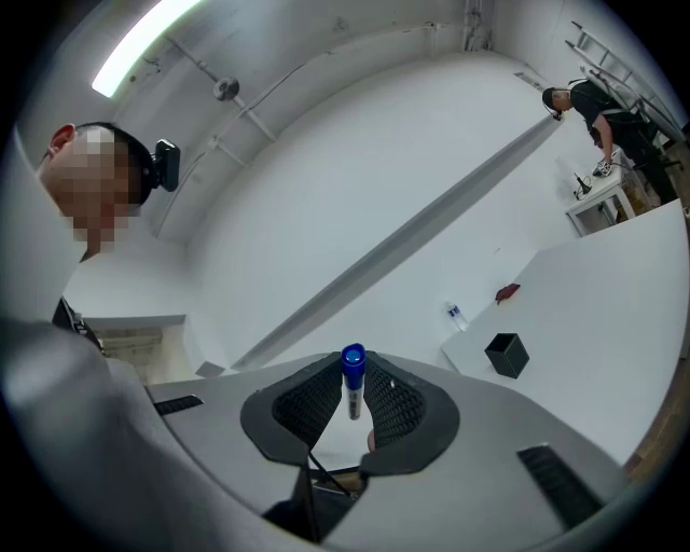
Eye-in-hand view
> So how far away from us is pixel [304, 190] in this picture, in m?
1.045 m
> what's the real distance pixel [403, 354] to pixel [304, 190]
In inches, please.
49.8 in
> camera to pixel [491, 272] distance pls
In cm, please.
82.3 cm
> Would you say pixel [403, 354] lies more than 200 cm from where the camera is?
no
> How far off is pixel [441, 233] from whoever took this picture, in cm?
91.8 cm
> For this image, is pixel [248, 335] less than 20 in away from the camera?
no
